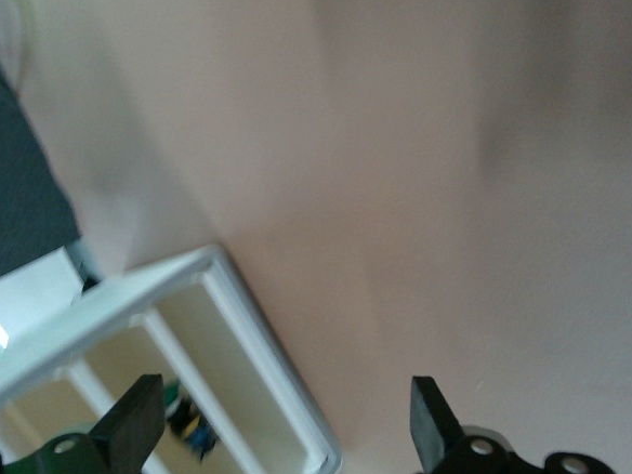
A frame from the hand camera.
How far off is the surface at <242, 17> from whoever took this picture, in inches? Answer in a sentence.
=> The depth of the surface at <242, 17> is 9.8 inches.
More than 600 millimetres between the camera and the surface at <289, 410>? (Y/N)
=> N
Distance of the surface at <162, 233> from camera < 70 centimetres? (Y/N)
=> Y
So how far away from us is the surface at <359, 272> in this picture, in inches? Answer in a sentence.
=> Along the camera's viewing axis, the surface at <359, 272> is 11.6 inches out.
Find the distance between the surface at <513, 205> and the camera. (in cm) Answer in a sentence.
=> The camera is separated from the surface at <513, 205> by 19.8 centimetres.
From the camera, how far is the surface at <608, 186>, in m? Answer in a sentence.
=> The z-distance from the camera to the surface at <608, 186> is 0.169 metres.
